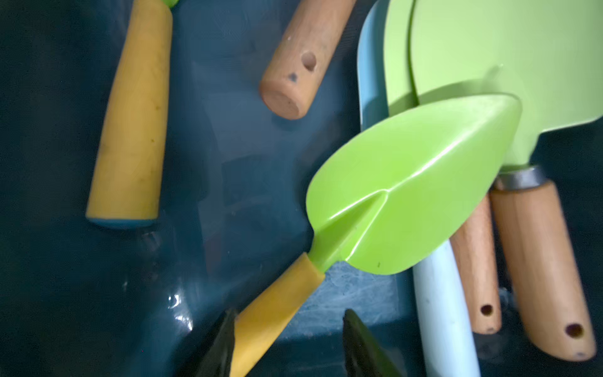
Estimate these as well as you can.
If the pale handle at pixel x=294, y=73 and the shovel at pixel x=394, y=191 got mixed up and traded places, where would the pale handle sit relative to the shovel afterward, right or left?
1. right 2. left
1

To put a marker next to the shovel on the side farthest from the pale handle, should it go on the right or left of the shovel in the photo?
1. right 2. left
1

